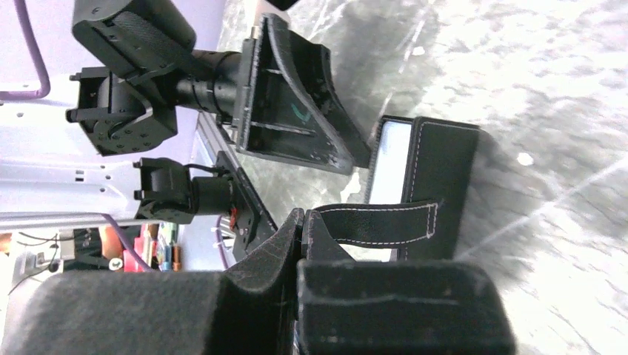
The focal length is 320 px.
The distance between the lens and the spot at pixel 443,90 is 22.4cm.
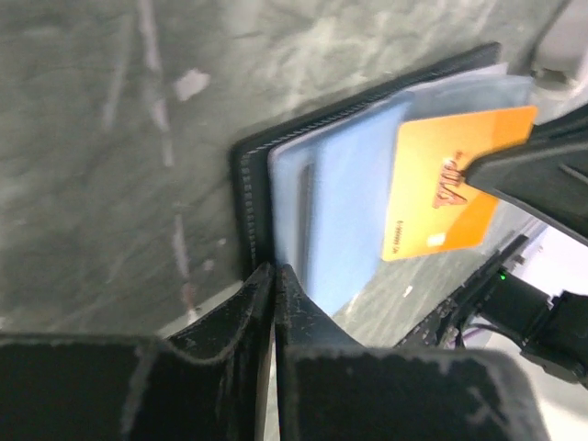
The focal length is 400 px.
The distance between the lens and the spot at pixel 518,191 is 17.3cm.
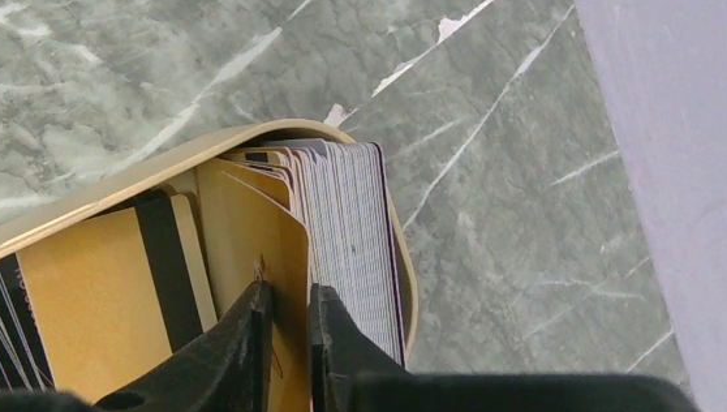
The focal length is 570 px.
The distance between the lens and the spot at pixel 375,245 is 14.9cm.
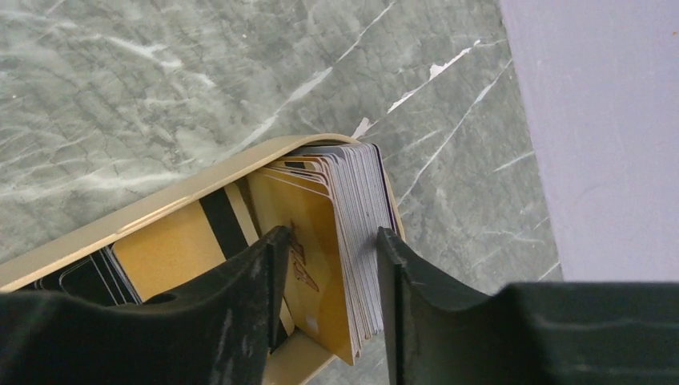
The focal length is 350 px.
The distance between the lens and the spot at pixel 359,305 is 14.5cm.
